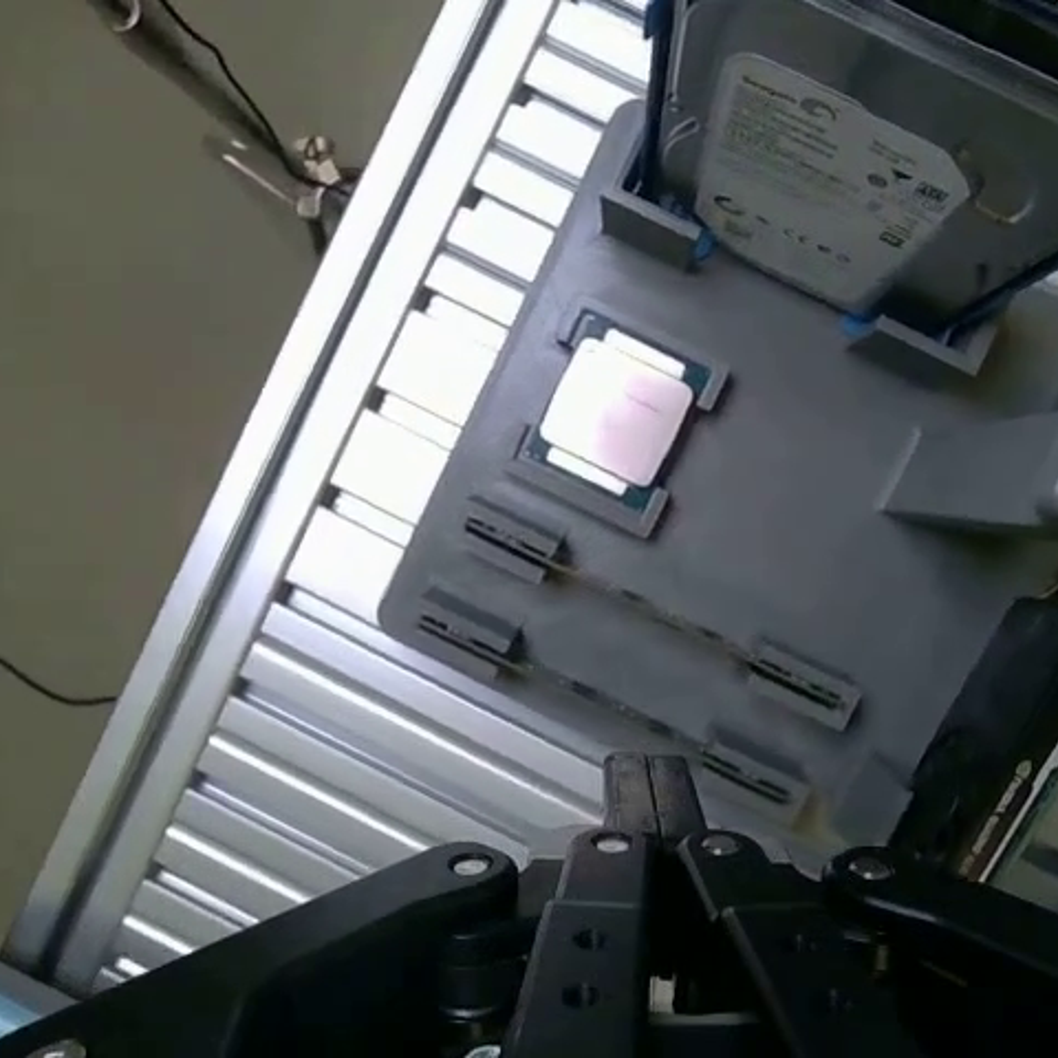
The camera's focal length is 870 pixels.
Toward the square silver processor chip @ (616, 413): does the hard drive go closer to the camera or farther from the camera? Farther.
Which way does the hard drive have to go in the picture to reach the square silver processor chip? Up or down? Down.
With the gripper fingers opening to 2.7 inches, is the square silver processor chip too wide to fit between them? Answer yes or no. No.
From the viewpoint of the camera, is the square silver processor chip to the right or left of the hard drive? Left.
